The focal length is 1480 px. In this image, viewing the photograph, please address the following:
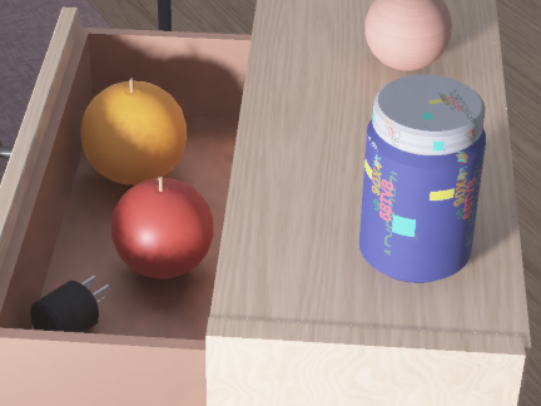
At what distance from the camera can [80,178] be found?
1.063 metres

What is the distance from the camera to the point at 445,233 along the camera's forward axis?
0.793 m

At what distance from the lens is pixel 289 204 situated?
874 millimetres

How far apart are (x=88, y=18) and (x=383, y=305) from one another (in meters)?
1.171

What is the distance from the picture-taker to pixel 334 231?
85.5 centimetres

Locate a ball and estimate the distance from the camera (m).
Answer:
(408, 26), 0.954 m

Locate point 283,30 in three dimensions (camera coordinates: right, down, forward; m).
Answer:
(0.009, -0.119, 1.032)

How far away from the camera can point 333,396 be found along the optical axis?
2.630 ft

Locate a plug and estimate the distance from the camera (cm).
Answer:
(69,307), 90.7 cm

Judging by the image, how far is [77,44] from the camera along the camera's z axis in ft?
3.536

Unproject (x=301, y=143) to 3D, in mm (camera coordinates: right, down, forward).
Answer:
(19, -37, 924)

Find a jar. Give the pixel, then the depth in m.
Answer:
(422, 178), 0.769 m

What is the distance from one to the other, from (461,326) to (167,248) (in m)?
0.225

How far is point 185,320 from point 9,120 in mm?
824

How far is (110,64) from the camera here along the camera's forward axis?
1105 millimetres

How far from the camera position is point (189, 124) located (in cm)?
112.0
